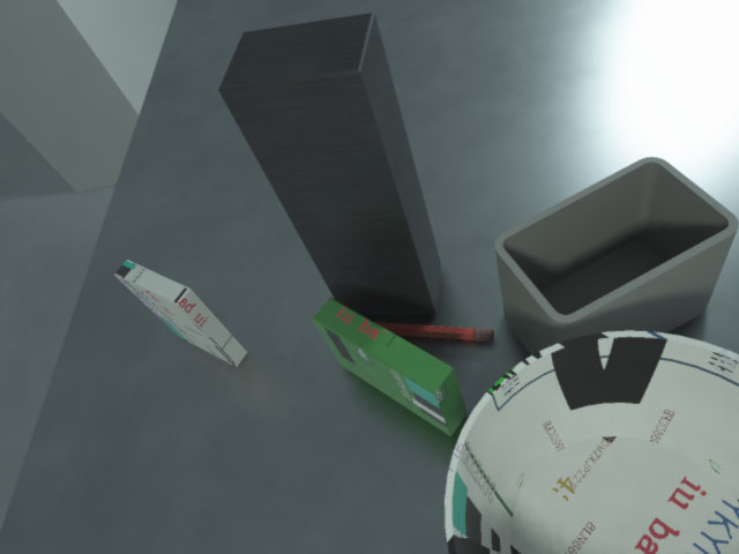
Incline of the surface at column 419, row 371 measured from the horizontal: 0°
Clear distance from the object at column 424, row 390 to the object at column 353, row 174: 2.0 cm
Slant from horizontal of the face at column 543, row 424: 73°
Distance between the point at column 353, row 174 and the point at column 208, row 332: 12.9 cm
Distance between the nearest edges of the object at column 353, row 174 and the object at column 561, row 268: 3.7 cm
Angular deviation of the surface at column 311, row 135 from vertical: 0°
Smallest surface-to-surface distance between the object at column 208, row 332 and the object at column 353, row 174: 6.1 cm
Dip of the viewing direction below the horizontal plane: 52°
